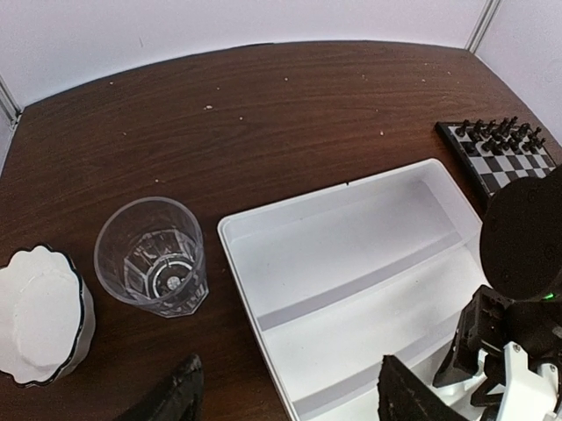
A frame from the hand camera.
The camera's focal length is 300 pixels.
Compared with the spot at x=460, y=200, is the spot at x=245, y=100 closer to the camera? no
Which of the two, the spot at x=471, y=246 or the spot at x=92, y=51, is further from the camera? the spot at x=92, y=51
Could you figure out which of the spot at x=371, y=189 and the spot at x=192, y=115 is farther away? the spot at x=192, y=115
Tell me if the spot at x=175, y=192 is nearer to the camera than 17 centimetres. no
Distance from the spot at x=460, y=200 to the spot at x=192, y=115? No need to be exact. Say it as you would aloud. thirty-seven centimetres
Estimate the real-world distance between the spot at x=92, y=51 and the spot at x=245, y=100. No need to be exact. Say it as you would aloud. thirty-three centimetres
